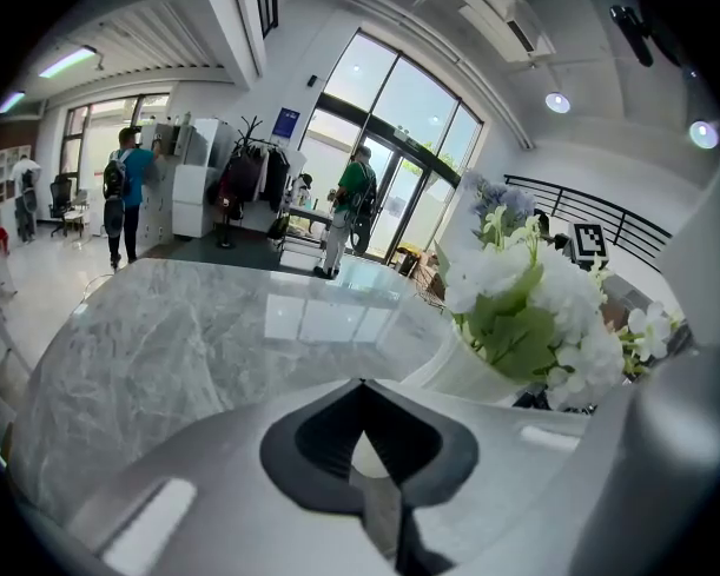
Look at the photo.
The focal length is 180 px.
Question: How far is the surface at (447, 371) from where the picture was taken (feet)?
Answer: around 0.4 feet

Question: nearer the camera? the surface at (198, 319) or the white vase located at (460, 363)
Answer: the white vase located at (460, 363)

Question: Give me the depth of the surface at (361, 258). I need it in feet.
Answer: around 12.8 feet

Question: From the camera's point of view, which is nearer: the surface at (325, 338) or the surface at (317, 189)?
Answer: the surface at (325, 338)

